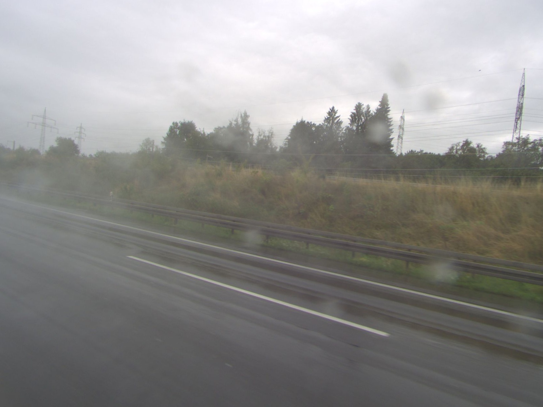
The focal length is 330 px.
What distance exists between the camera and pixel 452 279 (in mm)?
9960

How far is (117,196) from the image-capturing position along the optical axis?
26.2m

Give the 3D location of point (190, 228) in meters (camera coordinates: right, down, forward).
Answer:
(-3.89, 1.18, 16.46)

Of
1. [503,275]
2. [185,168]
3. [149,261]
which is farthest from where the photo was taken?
[185,168]

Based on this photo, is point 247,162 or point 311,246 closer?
point 311,246

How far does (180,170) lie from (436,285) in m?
22.9

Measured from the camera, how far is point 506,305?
30.0 feet

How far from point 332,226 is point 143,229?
8.78 m

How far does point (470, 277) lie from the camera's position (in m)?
9.80

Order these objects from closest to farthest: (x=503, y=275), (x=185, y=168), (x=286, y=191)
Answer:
(x=503, y=275) < (x=286, y=191) < (x=185, y=168)

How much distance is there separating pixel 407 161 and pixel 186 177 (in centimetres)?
5951

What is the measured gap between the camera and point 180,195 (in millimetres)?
23497

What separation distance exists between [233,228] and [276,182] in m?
8.62

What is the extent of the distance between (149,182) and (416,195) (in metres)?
21.2

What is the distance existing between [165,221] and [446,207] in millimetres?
14376

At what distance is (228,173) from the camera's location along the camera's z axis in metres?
27.1

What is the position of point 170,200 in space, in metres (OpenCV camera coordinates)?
(-6.92, -0.15, 23.57)

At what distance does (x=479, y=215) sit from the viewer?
571 inches

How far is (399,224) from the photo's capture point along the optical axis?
15814 millimetres

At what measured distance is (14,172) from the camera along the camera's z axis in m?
22.8

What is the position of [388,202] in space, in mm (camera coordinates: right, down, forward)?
(6459, -68, 18191)

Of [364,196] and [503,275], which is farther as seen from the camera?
[364,196]
